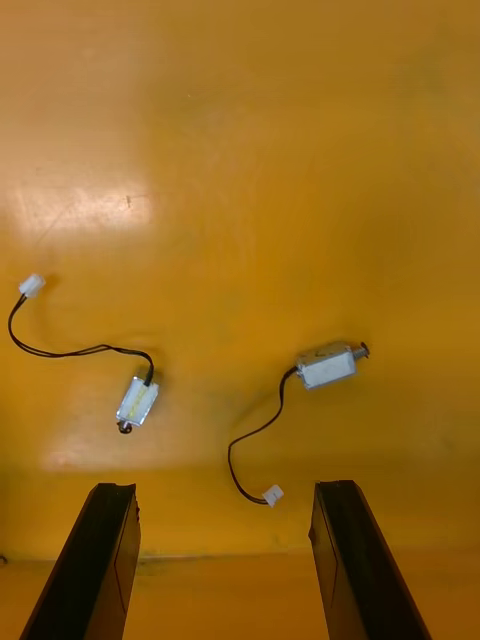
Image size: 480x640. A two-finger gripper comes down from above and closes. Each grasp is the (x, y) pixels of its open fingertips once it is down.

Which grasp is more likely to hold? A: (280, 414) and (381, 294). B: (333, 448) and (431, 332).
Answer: A

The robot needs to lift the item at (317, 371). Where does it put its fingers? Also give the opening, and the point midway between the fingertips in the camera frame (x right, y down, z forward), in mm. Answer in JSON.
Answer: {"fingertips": [[319, 320], [343, 395]], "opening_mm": 34, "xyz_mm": [40, 19, 155]}

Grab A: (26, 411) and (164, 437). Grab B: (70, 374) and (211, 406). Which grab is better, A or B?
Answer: B

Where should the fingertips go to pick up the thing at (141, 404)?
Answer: [[95, 387], [186, 394]]

